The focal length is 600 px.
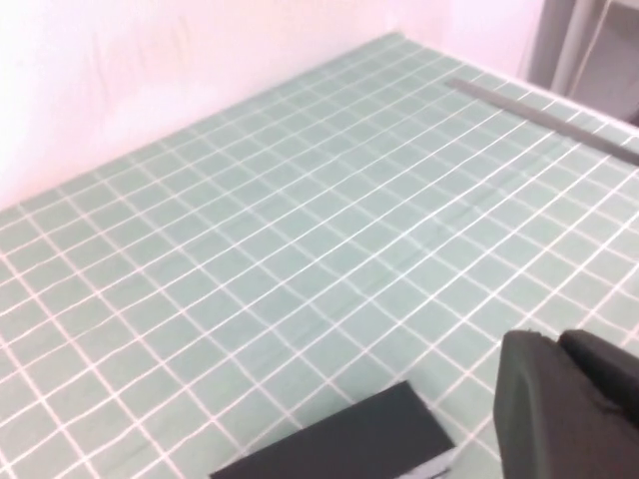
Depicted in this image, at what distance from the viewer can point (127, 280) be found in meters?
0.634

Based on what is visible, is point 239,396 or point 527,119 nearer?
point 239,396

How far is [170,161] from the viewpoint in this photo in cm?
79.1

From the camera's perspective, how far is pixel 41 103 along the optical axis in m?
0.706

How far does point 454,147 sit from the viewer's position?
0.794 meters

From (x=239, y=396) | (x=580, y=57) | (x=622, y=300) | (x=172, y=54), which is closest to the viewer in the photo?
(x=239, y=396)

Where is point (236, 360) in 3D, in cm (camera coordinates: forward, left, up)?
(55.5, 7.4, -10.3)

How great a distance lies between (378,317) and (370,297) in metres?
0.027

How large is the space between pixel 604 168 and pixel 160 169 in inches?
21.91

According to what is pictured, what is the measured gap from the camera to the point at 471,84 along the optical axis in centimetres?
91.4

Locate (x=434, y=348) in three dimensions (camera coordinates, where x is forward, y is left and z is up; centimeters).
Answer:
(55.8, -10.9, -9.3)

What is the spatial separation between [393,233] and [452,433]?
24.8 cm

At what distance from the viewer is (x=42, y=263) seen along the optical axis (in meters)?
0.655

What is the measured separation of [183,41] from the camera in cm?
78.7

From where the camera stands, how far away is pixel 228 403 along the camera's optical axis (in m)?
0.523

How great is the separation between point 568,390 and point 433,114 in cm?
80.6

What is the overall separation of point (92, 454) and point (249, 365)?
146mm

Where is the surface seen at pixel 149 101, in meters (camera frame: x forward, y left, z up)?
(0.800, 0.220, 0.195)

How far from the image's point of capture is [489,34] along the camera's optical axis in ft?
4.117

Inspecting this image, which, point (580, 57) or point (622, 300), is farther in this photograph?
point (580, 57)

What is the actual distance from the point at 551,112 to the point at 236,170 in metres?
0.448

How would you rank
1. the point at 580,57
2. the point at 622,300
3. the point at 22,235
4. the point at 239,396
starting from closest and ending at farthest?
the point at 239,396, the point at 622,300, the point at 22,235, the point at 580,57
